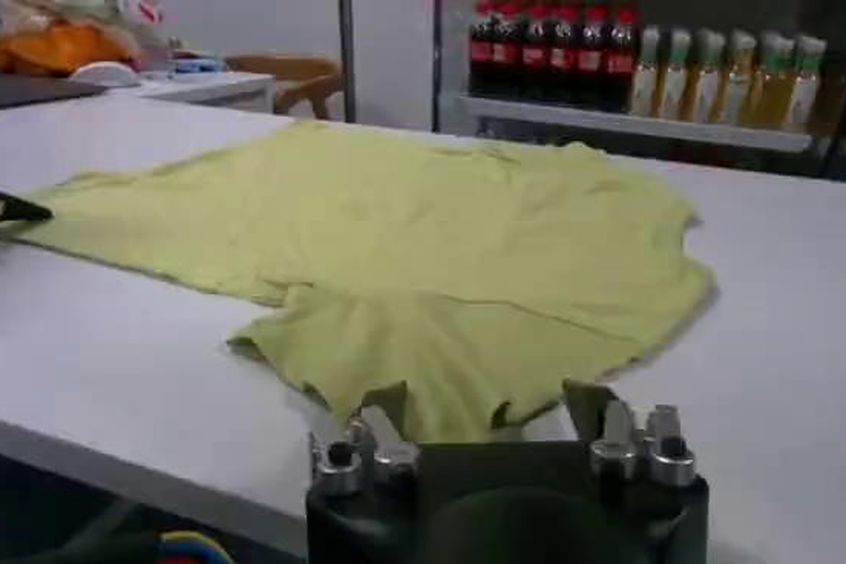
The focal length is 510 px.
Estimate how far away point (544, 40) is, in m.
1.300
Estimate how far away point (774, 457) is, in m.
0.215
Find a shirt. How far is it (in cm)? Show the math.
Location: (394, 245)
Edge pixels: (60, 252), (699, 312)
Apparent size = √((699 − 60)² + (312 − 252)²) = 642 px
Actual size ≈ 43.2 cm
Depth = focal length × actual size / apparent size = 510 × 43.2 / 642 = 34.3 cm
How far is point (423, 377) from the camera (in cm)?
24.2
